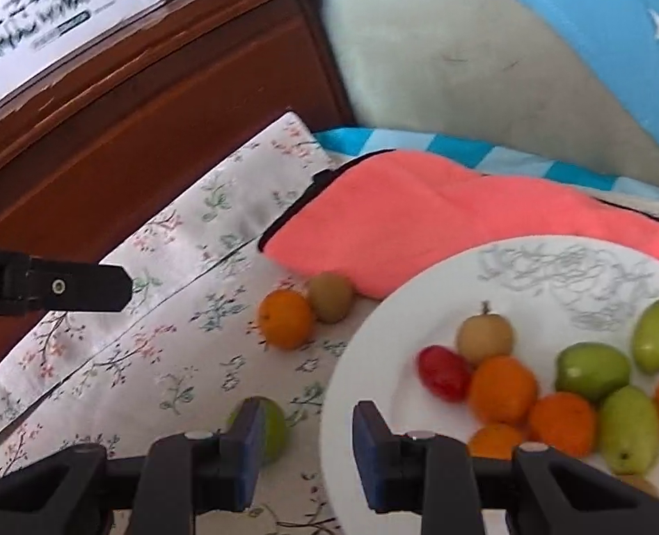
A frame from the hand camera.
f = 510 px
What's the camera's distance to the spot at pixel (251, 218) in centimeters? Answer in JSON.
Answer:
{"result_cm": 41.0}
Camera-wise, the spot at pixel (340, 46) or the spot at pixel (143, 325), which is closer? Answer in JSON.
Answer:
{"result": "spot at pixel (143, 325)"}
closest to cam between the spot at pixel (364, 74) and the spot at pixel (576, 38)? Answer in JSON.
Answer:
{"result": "spot at pixel (576, 38)"}
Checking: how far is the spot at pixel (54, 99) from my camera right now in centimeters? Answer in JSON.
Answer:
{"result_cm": 31.1}
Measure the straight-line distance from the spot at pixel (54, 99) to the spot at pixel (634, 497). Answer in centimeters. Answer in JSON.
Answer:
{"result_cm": 37.5}
